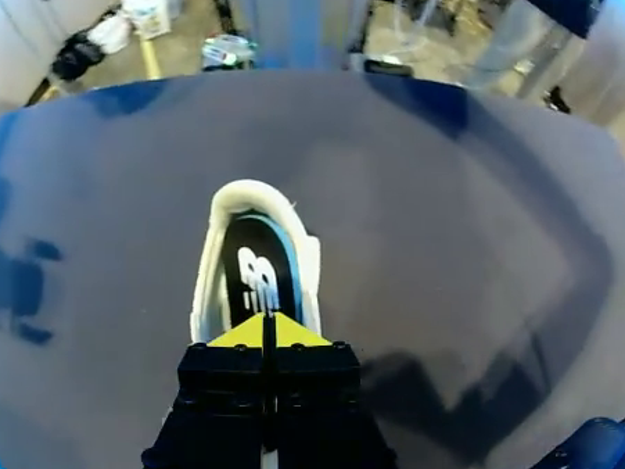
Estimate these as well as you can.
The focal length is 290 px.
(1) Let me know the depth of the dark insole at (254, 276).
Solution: Around 183 millimeters.
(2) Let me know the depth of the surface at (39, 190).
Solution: Around 272 millimeters.
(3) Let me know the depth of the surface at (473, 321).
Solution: Around 258 millimeters.
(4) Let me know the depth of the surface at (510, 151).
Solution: Around 328 millimeters.
